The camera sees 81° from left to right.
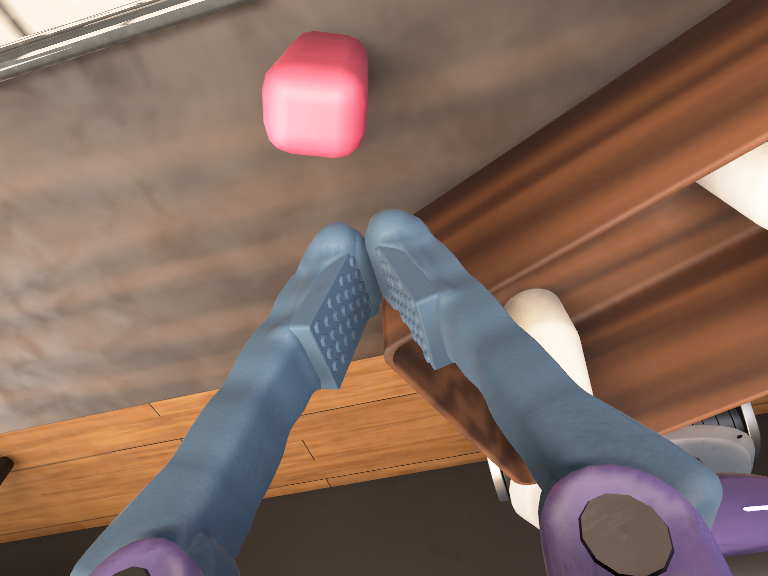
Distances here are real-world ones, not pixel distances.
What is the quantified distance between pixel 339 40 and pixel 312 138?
6.5cm

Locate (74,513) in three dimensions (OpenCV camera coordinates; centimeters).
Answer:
(-127.8, 93.1, 186.7)

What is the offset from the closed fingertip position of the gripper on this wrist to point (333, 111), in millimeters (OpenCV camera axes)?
(-13, -46, 9)

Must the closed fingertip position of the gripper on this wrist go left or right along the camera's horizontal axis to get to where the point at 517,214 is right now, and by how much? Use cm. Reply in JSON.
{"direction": "right", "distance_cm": 6.1}

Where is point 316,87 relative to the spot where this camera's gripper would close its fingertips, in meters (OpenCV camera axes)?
(-0.018, -0.053, 0.005)

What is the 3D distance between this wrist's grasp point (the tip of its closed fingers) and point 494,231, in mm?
83

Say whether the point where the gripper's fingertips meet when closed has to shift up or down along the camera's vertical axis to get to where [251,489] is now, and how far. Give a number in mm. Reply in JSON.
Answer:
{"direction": "down", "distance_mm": 48}

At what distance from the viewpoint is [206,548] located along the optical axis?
0.229 ft

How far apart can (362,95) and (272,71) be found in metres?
0.029

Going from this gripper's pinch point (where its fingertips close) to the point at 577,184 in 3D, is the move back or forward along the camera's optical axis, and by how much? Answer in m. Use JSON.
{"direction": "forward", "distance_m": 0.049}

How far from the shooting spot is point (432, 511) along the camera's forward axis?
5.318ft

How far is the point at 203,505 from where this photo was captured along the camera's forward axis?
0.074 m

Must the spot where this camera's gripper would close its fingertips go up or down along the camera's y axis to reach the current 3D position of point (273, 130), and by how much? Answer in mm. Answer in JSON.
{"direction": "up", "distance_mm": 42}

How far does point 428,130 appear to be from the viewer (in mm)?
238

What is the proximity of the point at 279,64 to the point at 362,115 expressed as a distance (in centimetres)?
3.0

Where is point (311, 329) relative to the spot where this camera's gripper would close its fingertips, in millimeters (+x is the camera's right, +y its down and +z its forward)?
(-13, 19, -36)

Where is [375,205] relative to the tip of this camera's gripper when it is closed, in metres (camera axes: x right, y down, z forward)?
(-0.002, -0.038, 0.127)

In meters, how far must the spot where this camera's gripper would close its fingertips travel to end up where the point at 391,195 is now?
0.131

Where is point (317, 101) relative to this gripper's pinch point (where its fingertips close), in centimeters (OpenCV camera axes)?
(-1.8, -4.9, 0.7)

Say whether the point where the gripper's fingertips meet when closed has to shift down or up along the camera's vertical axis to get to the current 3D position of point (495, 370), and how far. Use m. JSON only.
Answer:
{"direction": "down", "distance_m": 0.024}
